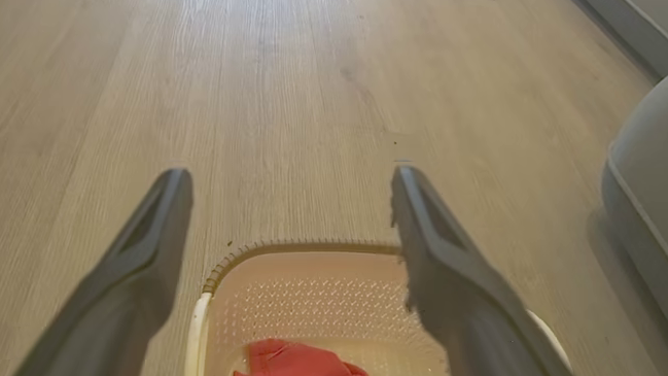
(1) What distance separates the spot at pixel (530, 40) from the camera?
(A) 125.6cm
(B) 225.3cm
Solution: (A)
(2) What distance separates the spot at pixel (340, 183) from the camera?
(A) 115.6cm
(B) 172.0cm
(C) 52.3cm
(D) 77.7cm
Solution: (D)
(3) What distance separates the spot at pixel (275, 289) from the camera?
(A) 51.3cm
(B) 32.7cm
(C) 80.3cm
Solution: (A)
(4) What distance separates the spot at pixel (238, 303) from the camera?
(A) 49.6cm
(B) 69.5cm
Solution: (A)
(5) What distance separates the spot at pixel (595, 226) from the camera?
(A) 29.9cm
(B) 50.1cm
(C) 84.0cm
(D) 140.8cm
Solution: (C)
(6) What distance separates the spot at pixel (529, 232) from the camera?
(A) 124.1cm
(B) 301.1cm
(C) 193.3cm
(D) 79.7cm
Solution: (D)
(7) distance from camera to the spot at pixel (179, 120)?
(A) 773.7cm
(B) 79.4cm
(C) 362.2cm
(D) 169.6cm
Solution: (B)
